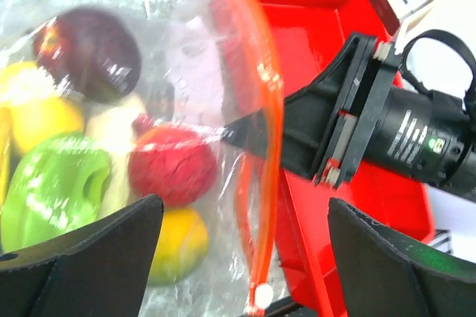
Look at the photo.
The axial distance from the jaws to the food seen at <33, 206> is 2 centimeters.
The yellow fruit seen at <182, 248> lies roughly 10 centimeters from the fingertips.
The off-center distance of the food seen at <33, 206> from the gripper centerline is 13 centimeters left.
The along-axis distance from the fingertips to the red fruit seen at <173, 164> works out to 6 centimeters.
